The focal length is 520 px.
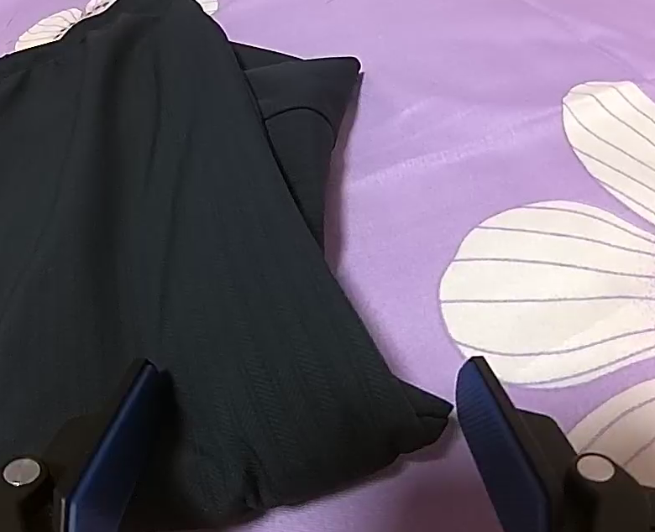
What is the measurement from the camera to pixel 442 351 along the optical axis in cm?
13.7

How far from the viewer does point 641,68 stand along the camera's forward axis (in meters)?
0.191

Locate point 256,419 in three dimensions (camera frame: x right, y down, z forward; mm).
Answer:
(-16, 35, 112)

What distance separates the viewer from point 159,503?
10.7 cm

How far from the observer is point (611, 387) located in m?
0.117

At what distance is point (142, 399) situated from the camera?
0.340ft

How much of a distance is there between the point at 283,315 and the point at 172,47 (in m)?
0.154

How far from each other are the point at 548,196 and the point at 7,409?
0.180 metres

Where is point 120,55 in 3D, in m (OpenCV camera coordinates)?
(-0.098, -0.099, 0.217)

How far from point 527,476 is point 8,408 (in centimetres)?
13.2

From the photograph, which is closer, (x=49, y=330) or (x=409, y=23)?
(x=49, y=330)

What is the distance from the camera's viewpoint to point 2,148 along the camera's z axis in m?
0.204

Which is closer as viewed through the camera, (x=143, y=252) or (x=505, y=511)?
(x=505, y=511)

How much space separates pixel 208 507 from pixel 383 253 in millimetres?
91

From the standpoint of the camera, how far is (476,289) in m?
0.146

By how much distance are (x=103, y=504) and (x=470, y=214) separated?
13.4 cm

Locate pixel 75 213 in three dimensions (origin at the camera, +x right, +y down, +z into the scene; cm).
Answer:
(-8.2, -1.6, 15.3)

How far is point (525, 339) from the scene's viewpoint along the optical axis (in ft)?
0.435

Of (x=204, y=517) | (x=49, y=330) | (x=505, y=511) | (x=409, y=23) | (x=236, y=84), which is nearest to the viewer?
(x=505, y=511)

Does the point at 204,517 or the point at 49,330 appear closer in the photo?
the point at 204,517

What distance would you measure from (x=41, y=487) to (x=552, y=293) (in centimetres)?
13.3

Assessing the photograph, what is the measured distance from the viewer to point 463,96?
0.202 metres

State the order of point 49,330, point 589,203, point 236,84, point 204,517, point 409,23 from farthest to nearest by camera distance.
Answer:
1. point 409,23
2. point 236,84
3. point 589,203
4. point 49,330
5. point 204,517
